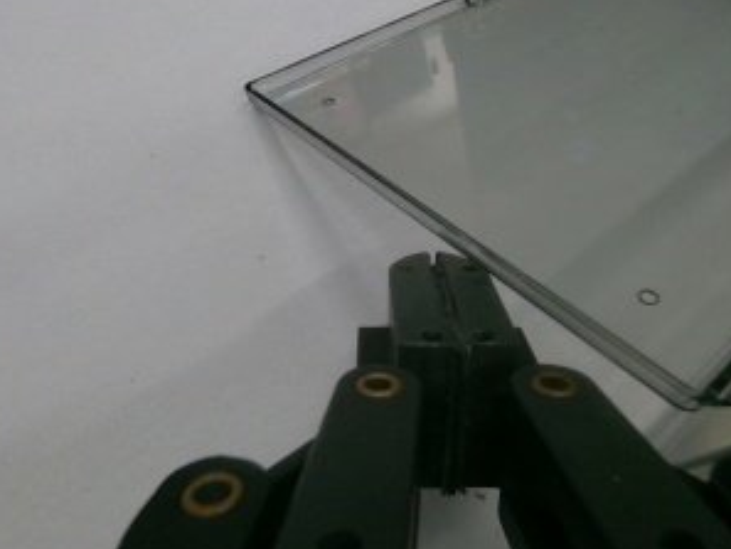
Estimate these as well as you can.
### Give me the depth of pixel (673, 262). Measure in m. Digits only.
0.129

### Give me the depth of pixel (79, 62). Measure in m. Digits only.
0.144

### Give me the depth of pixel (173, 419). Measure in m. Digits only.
0.102

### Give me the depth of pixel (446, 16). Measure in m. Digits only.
0.168

